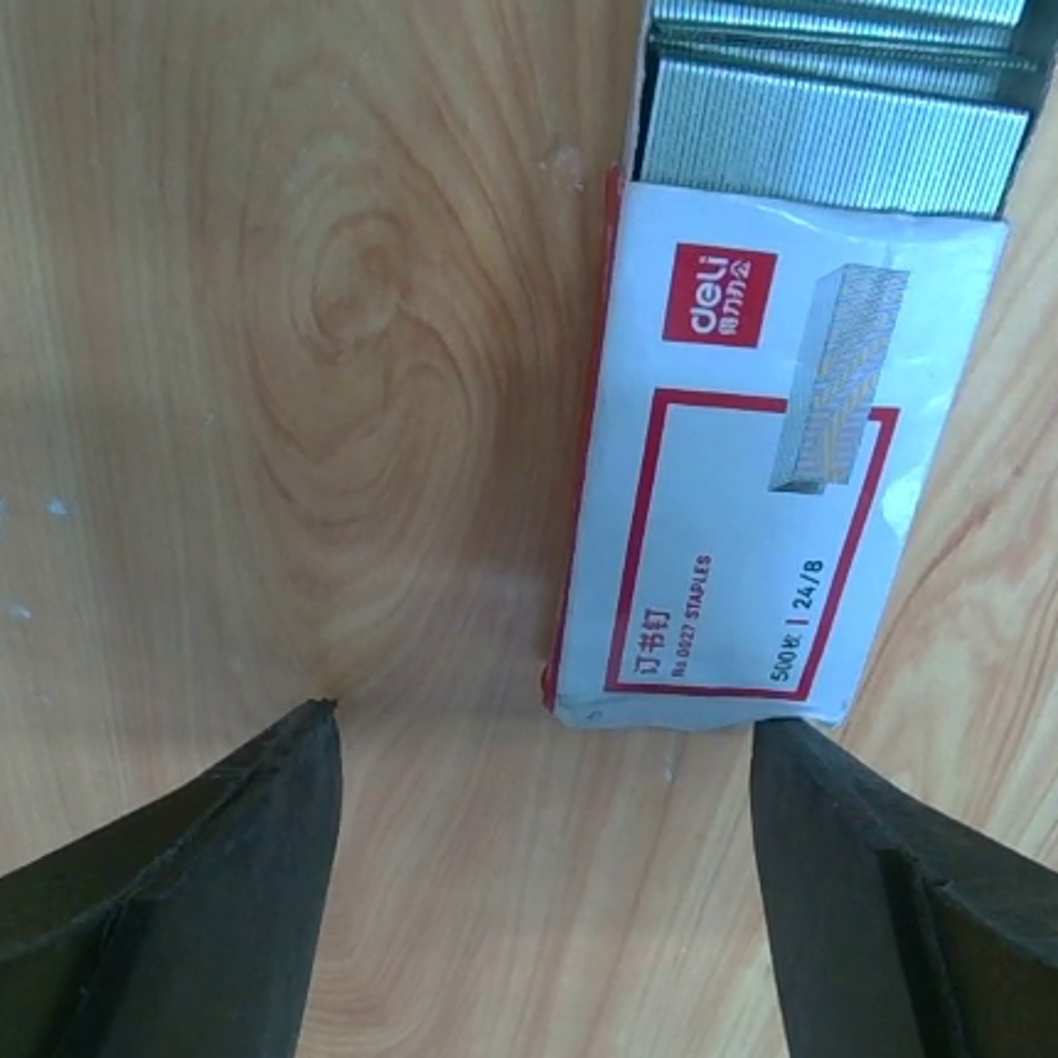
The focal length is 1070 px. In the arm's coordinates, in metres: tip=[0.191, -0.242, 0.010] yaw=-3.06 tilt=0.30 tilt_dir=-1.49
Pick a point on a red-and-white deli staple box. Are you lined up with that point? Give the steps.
Red-and-white deli staple box: pixel (746, 493)
Going straight down, the gripper lands at: (542, 709)
Offset right in the picture: about 0.022 m
Offset up in the picture: about 0.041 m
Picture right, in the arm's axes = (cos(yaw), sin(yaw)) = (cos(-3.06), sin(-3.06)) = (-0.997, -0.082)
Picture up, in the arm's axes = (-sin(yaw), cos(yaw)) = (0.082, -0.997)
Move = offset right * picture right + offset up * picture up = 0.022 * (-0.997, -0.082) + 0.041 * (0.082, -0.997) = (-0.019, -0.043) m
New position = tip + move = (0.191, -0.242) + (-0.019, -0.043) = (0.172, -0.285) m
Length of the move = sqrt((-0.019)^2 + (-0.043)^2) = 0.047 m
Lined up (within 0.02 m)? 0.047 >= 0.02, so no
